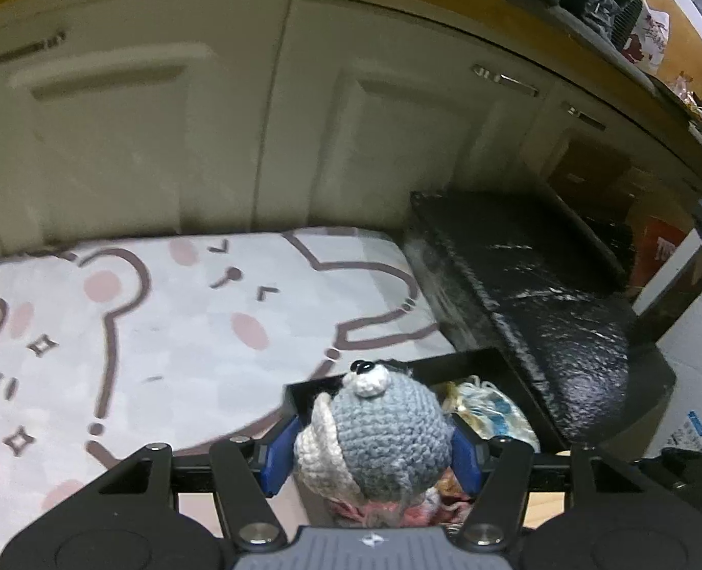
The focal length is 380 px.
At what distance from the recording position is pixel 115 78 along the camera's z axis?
273 millimetres

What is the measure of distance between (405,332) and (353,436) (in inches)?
11.49

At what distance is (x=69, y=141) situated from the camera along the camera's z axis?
0.29 m

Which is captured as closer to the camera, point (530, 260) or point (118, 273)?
point (118, 273)

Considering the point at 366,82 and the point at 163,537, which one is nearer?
the point at 163,537

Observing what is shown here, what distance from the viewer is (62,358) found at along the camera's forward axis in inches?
10.67

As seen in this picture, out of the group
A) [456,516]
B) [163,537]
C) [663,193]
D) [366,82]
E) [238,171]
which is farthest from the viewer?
[663,193]

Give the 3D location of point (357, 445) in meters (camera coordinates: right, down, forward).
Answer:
(0.002, 0.050, 0.111)

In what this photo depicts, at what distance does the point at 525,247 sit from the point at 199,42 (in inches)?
16.47

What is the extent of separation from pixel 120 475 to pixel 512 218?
0.49 meters

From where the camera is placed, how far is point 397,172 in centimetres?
46.5

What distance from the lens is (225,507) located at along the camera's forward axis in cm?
6.4

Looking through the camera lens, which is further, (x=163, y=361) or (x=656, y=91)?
(x=656, y=91)

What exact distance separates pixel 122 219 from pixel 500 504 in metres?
0.46

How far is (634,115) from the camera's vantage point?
454 mm

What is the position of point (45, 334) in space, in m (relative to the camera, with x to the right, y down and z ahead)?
(-0.300, 0.036, 0.282)

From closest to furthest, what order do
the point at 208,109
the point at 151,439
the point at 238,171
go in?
1. the point at 151,439
2. the point at 208,109
3. the point at 238,171

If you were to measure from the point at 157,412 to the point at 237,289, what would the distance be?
156mm

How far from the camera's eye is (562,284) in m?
0.39

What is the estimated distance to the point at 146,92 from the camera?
0.30m

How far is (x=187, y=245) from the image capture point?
40.7cm

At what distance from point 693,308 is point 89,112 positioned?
0.71 meters

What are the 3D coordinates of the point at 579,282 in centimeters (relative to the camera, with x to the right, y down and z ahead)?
(27.2, -1.1, 40.0)
